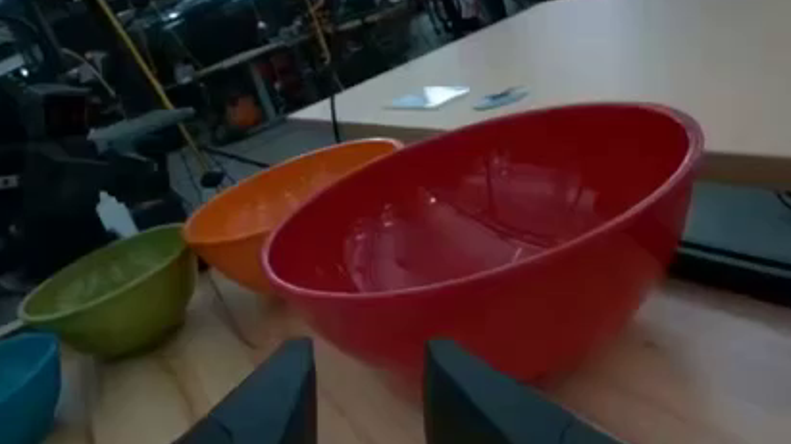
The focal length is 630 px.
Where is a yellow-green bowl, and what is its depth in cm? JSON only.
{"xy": [110, 302], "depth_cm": 55.1}
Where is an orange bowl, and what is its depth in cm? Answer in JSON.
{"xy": [289, 185], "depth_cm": 68.7}
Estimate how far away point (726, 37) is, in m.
0.722
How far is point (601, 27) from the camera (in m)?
1.014
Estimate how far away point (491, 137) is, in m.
0.465
